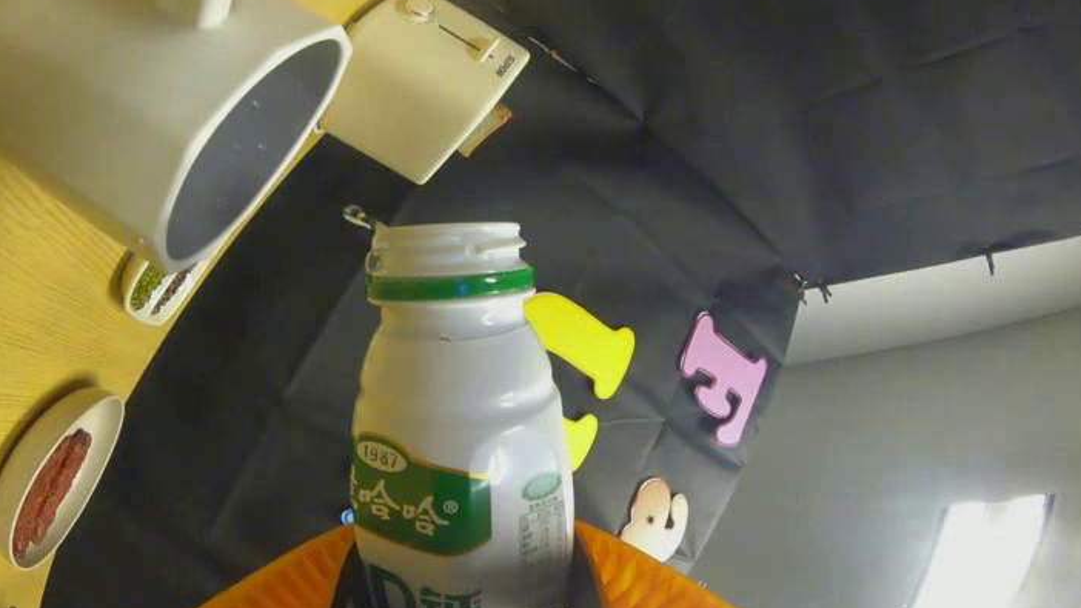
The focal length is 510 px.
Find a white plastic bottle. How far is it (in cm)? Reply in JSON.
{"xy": [459, 487], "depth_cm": 9.4}
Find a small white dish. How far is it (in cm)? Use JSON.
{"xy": [83, 410], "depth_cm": 29.4}
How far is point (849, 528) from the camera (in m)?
1.81
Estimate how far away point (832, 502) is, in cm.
199.3
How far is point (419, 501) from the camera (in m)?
0.10
